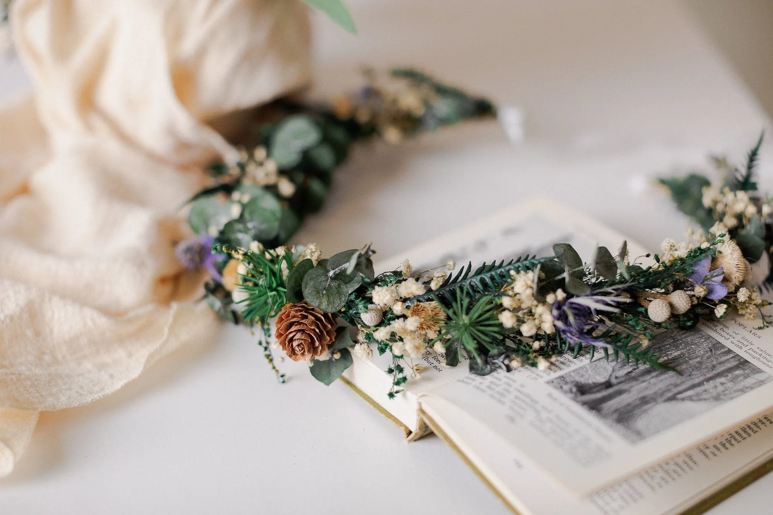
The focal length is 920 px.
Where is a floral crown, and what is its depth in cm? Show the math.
Pixel: (446, 293)
Edge pixels: (187, 242), (767, 284)
Span in pixels = √((767 - 187)² + (284 - 242)²) = 582 px
Physical span ≈ 21.7 cm
Distance = focal length · physical span / span in pixels = 920 · 21.7 / 582 = 34.3 cm
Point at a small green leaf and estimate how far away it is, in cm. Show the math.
Pixel: (249, 230)
Edge pixels: (218, 239), (278, 223)
Span in pixels = √((278 - 218)² + (239 - 223)²) = 62 px
Physical span ≈ 2.6 cm
Distance = focal length · physical span / span in pixels = 920 · 2.6 / 62 = 38.6 cm
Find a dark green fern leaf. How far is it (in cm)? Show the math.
Pixel: (478, 280)
Edge pixels: (407, 303), (554, 257)
Span in pixels = √((554 - 407)² + (303 - 257)²) = 154 px
Physical span ≈ 5.7 cm
Distance = focal length · physical span / span in pixels = 920 · 5.7 / 154 = 34.1 cm
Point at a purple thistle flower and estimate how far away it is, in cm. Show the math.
Pixel: (583, 317)
Edge pixels: (557, 328), (629, 298)
Span in pixels = √((629 - 557)² + (328 - 298)²) = 78 px
Physical span ≈ 2.7 cm
Distance = focal length · physical span / span in pixels = 920 · 2.7 / 78 = 31.8 cm
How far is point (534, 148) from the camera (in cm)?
50.1
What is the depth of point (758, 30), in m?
0.527
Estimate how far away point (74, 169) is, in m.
0.414
